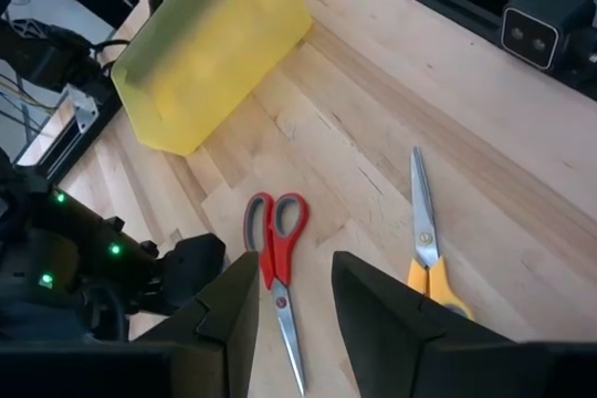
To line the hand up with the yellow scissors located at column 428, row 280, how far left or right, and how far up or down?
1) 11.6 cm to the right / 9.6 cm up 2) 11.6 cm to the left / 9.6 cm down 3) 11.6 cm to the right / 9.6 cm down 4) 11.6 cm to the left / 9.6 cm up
3) 11.6 cm to the right / 9.6 cm down
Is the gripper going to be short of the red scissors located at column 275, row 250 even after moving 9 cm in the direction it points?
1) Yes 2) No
1) Yes
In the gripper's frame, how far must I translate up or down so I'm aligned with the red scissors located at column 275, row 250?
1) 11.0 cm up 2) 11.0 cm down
2) 11.0 cm down
